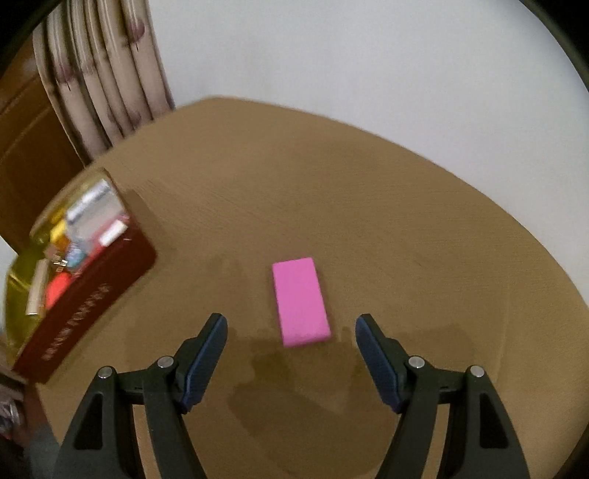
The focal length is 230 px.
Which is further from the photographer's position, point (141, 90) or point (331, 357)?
point (141, 90)

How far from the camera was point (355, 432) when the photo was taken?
0.11m

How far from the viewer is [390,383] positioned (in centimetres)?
6.6

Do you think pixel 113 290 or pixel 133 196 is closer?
pixel 113 290

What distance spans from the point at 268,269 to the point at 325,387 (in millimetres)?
104

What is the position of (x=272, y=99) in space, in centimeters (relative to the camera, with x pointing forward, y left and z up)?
(39.5, 3.5, 31.5)

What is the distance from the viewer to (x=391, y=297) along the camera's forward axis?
0.17m

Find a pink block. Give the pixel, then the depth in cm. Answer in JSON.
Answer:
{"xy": [300, 302], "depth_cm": 15.3}

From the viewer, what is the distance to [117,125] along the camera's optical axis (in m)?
0.56

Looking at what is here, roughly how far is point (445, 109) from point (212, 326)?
34.8 cm

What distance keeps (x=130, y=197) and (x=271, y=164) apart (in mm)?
203

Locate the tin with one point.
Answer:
(92,306)

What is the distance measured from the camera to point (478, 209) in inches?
8.91

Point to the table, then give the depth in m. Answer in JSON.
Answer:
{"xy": [368, 206], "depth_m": 0.226}

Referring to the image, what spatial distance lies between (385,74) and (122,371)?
1.491 ft

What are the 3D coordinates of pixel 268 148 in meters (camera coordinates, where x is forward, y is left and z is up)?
(0.296, 0.029, 0.144)

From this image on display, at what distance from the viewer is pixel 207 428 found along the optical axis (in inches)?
4.48

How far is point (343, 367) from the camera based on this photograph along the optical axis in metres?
0.14

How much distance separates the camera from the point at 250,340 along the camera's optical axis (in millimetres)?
154

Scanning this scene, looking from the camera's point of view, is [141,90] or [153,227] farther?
[141,90]
